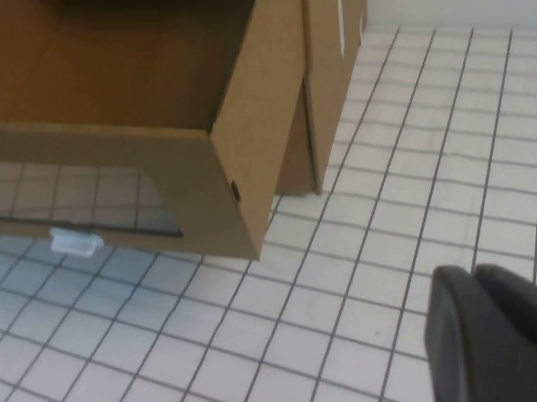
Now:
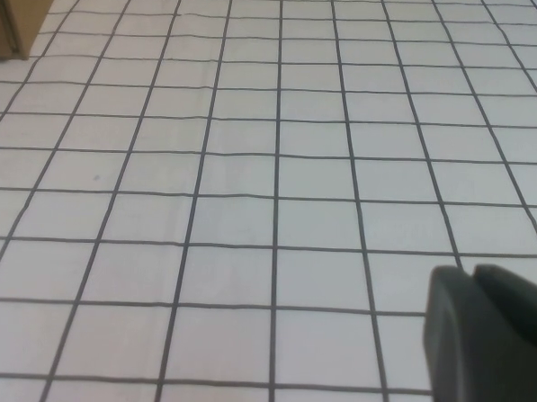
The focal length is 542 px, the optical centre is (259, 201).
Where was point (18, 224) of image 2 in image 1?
[324, 367]
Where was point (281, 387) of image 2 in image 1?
out of view
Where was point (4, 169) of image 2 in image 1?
[310, 310]
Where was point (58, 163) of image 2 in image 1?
[348, 311]
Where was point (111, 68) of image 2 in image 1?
[385, 213]
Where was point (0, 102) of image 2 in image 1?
[304, 240]
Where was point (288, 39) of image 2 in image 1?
out of view
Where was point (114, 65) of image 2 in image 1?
[388, 209]
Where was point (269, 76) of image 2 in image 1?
[528, 241]
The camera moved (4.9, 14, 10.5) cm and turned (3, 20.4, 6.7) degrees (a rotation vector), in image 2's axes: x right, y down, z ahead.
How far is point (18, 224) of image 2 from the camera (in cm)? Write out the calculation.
Same point in image 1: (324, 367)
Lens distortion: small
With the camera's turn undone = (324, 367) rotated by (-3, -20.4, -6.7) degrees = (150, 404)
Shift in y = 404 − 224 = 180 px
Pixels from centre = 404 − 201 = 203 px
Depth = (focal length × move down − pixels from centre × move ahead) / shift = (542 × 14 − 203 × 10.5) / 180 = (7588 − 2131.5) / 180 = 5456.5 / 180 = 30.3 cm
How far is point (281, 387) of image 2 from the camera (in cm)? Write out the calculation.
Same point in image 1: out of view, so can't triangulate
Depth ≈ 23.3 cm
